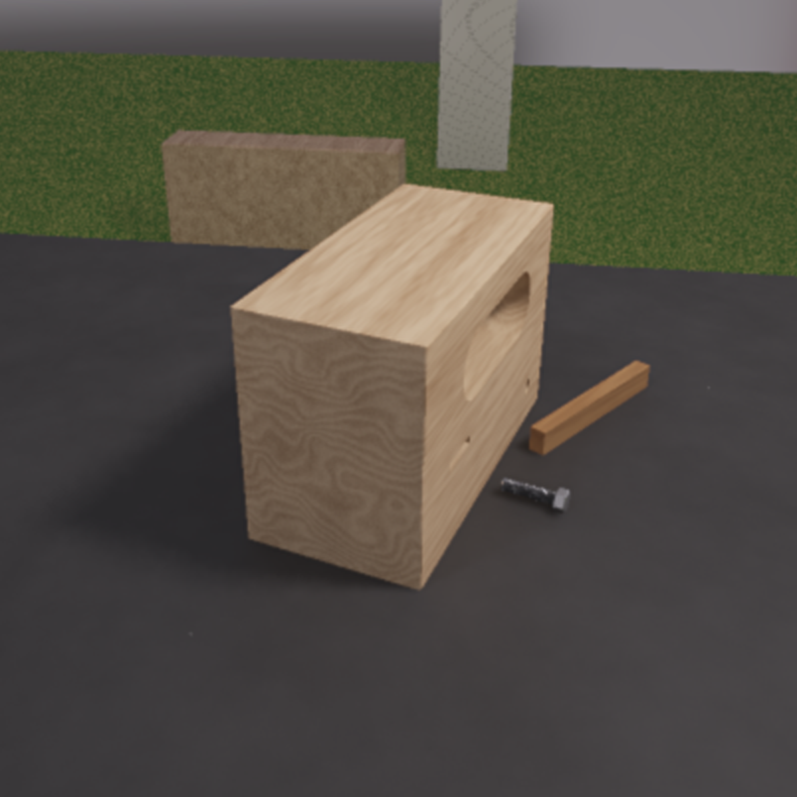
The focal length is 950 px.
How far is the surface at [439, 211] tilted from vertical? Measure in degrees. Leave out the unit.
90
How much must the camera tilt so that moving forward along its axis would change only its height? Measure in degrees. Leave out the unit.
60
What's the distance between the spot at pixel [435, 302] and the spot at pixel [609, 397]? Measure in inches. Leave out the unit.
6.7
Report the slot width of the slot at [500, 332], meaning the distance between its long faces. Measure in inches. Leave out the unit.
1.3
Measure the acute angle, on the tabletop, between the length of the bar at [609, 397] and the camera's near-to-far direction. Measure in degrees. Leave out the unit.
44
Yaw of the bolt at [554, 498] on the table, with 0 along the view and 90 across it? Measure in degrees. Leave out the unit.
64
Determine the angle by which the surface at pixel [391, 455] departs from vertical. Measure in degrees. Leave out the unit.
0
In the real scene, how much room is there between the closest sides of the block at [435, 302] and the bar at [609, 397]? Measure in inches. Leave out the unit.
0.4
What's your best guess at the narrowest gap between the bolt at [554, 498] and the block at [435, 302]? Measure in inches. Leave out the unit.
0.4
